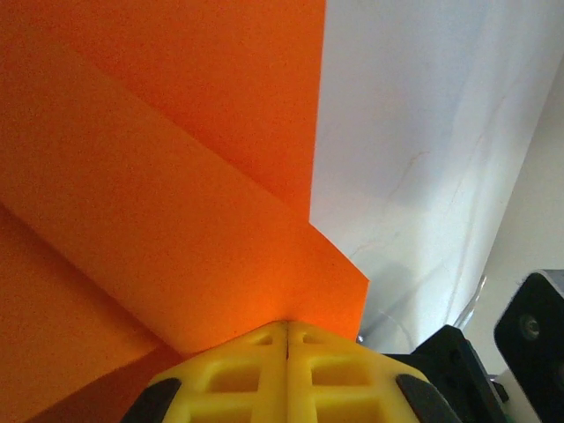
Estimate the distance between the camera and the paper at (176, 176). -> 6.1 centimeters.
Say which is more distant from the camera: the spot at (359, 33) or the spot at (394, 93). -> The spot at (394, 93).
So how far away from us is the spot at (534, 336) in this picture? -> 12.3 centimeters.
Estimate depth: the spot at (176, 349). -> 7.1 centimeters.
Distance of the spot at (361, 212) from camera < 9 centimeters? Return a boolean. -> False
